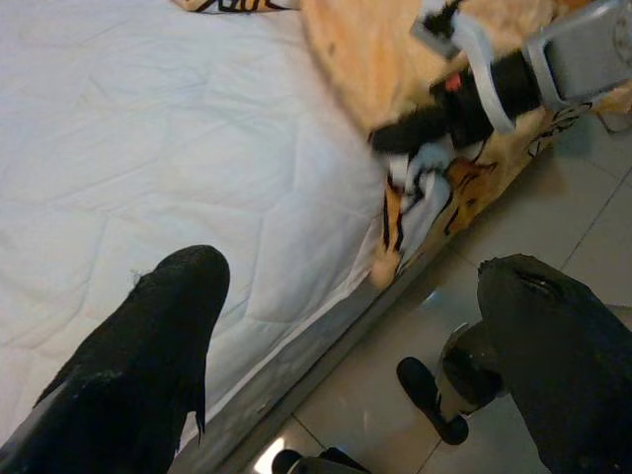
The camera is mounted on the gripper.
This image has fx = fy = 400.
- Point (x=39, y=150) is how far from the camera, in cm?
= 34.6
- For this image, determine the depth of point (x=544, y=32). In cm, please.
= 25.4
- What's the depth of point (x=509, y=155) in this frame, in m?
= 0.506
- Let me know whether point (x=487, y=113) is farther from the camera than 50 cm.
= No.
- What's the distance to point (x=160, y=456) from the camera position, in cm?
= 6.9
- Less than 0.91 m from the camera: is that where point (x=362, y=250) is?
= Yes.
